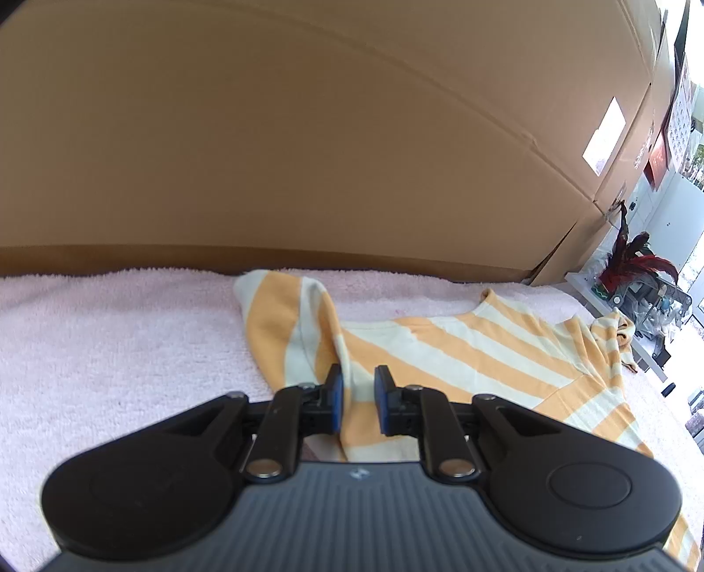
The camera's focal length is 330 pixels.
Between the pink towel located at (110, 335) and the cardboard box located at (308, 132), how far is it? I'd say 154 millimeters.
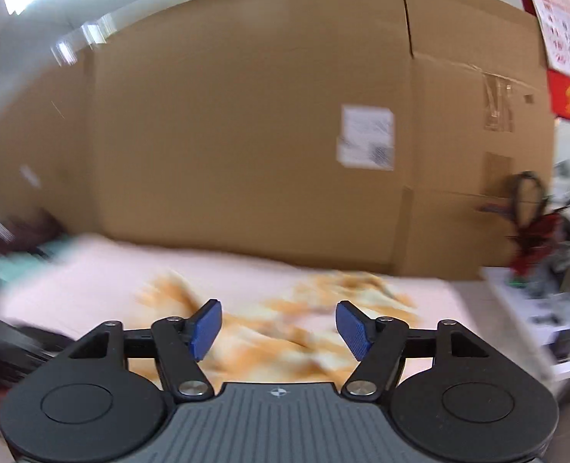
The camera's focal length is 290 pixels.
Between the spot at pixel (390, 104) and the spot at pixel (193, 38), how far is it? I'd say 326 millimeters.
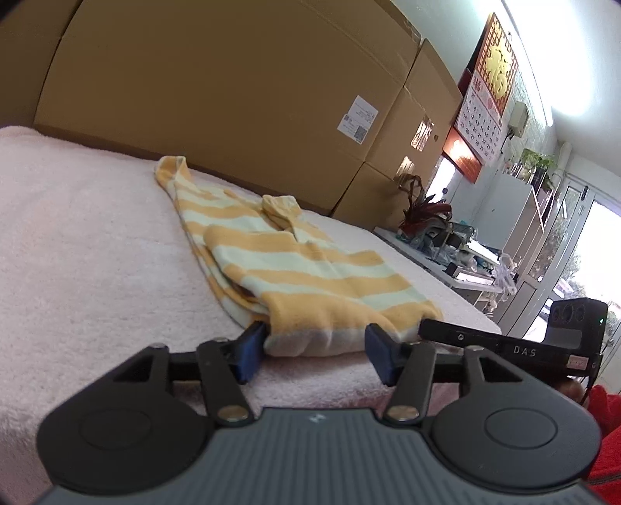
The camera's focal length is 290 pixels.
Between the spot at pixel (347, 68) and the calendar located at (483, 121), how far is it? I'd say 694 millimeters.
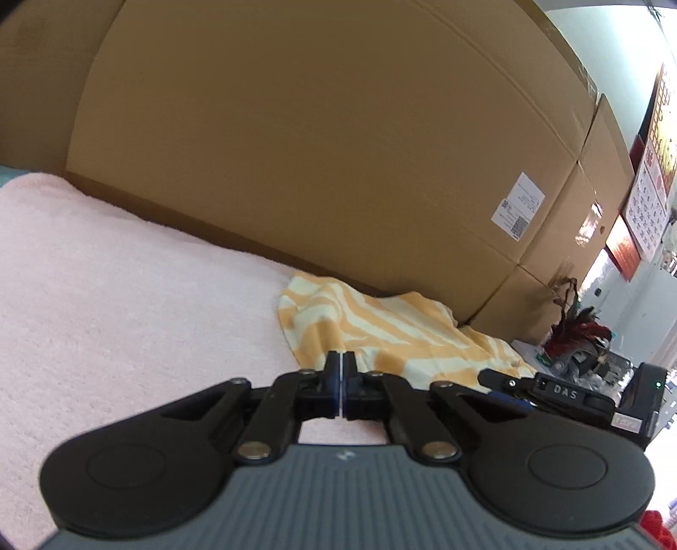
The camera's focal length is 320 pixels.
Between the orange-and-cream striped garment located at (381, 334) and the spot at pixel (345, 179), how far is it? I'd say 183 millimeters.
